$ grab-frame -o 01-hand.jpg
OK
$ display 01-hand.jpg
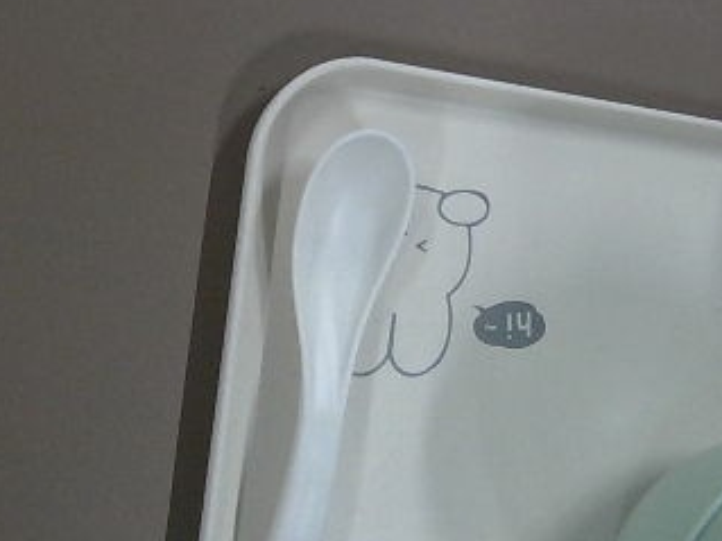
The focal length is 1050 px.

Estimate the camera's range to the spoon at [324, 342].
318 millimetres.
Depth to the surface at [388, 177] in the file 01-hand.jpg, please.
313 millimetres.
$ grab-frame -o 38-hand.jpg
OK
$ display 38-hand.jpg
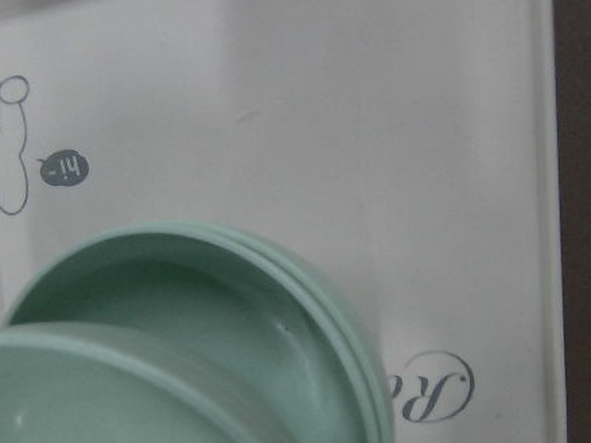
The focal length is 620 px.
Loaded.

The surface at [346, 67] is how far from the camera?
224 millimetres.
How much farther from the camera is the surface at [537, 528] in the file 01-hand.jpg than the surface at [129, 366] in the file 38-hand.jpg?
220 millimetres.
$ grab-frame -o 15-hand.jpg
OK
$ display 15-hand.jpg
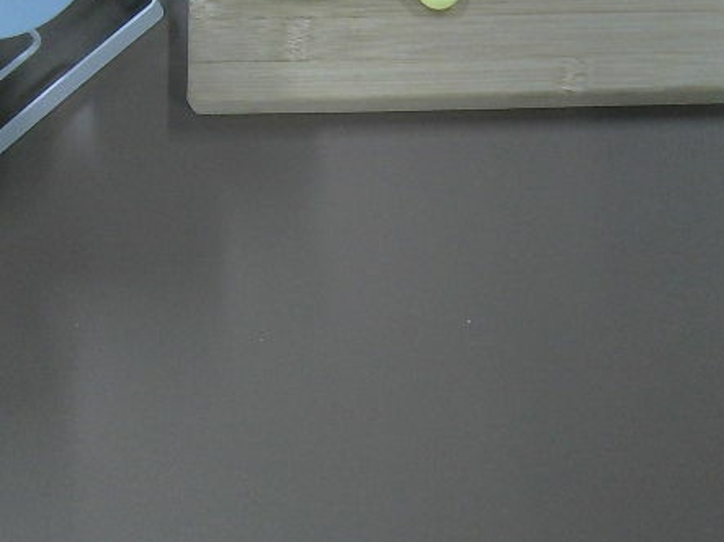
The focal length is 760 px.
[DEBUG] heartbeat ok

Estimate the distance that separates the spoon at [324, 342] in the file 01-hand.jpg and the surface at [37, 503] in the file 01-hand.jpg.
93 millimetres.
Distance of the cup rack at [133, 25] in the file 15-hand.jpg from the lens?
385 millimetres.
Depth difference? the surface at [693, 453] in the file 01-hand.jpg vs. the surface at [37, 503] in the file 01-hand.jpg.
101 millimetres.
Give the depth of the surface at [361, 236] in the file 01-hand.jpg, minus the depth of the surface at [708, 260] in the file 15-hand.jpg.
-53 millimetres.
